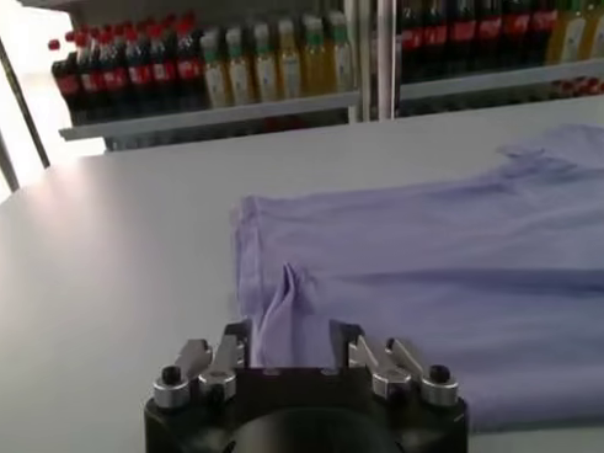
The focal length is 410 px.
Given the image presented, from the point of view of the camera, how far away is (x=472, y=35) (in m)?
1.139

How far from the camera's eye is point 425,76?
118.4cm

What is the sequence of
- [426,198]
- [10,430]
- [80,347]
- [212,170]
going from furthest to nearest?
1. [212,170]
2. [426,198]
3. [80,347]
4. [10,430]

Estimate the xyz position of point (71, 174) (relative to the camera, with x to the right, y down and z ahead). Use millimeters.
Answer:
(-362, -82, 605)

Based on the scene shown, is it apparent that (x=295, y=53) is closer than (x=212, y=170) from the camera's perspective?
No

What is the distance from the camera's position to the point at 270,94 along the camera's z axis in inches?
45.82

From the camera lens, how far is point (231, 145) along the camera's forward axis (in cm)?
64.7

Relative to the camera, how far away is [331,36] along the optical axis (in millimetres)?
1133

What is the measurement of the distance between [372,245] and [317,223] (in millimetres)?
65

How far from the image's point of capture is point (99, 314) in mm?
327

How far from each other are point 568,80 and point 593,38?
0.262 m

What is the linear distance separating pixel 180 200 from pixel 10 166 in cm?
185.1

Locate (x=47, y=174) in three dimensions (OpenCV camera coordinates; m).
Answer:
(-0.410, -0.084, 0.616)

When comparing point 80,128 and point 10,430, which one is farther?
point 80,128

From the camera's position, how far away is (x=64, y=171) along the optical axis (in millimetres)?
619

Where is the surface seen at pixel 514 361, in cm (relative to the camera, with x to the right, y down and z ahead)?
(12.9, 8.2, 25.4)

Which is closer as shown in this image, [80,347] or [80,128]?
[80,347]

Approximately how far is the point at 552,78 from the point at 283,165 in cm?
102.0

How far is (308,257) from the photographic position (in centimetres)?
36.3

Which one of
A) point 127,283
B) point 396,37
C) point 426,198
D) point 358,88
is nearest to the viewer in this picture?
point 127,283

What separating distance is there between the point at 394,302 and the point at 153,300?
0.198 m

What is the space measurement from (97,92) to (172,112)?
0.218 m

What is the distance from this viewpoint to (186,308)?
0.326m
